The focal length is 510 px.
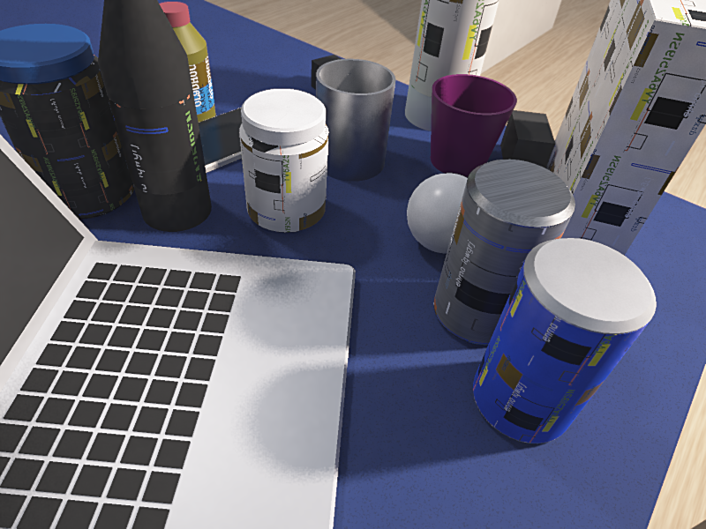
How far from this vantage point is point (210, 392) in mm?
323

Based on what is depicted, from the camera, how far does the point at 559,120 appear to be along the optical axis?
1959 millimetres

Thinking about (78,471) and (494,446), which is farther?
(494,446)

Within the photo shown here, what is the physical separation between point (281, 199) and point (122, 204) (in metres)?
0.156

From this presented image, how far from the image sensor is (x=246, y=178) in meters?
0.422

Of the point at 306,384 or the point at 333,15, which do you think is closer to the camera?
the point at 306,384

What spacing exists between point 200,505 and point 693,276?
1.414ft

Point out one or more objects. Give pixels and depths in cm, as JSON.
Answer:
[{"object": "cup", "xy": [466, 130], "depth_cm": 48.0}, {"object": "block", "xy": [528, 138], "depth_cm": 50.7}, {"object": "can", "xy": [559, 337], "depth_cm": 25.3}]

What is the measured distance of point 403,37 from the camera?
2.422 meters

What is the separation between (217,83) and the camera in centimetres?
63.4

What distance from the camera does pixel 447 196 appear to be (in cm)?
40.0

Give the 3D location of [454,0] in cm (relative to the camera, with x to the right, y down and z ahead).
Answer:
(9.7, -25.1, 48.9)

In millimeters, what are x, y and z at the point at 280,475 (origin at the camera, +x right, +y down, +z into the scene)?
(-41, 119, 289)

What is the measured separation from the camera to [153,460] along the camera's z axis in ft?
0.953

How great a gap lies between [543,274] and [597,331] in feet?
0.123

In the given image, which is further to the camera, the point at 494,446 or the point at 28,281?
the point at 28,281

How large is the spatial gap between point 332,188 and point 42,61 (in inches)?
9.89

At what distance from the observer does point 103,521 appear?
26.6 cm
